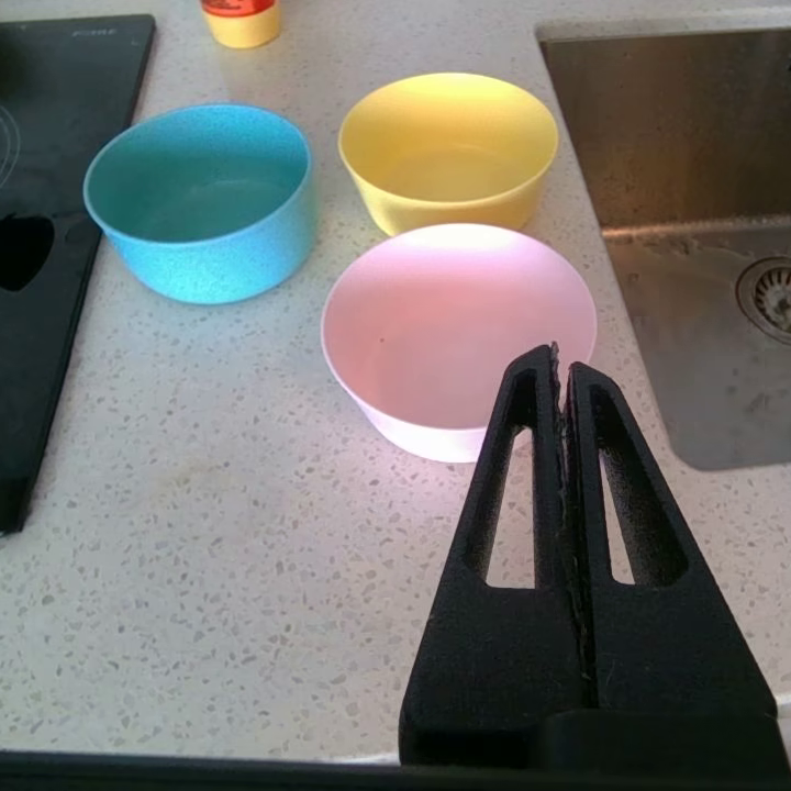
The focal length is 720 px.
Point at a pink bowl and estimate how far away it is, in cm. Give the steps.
Position in the image: (441, 320)
Opposite edges: (360, 409), (545, 245)
Size in pixels = sqrt((545 - 360)^2 + (409 - 245)^2) = 247 px
Actual size: about 11.8 cm
Distance from the camera = focal length * actual size / size in pixels = 720 * 11.8 / 247 = 34.4 cm
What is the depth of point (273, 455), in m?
0.333
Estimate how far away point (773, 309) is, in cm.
70.7
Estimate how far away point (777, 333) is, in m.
0.689
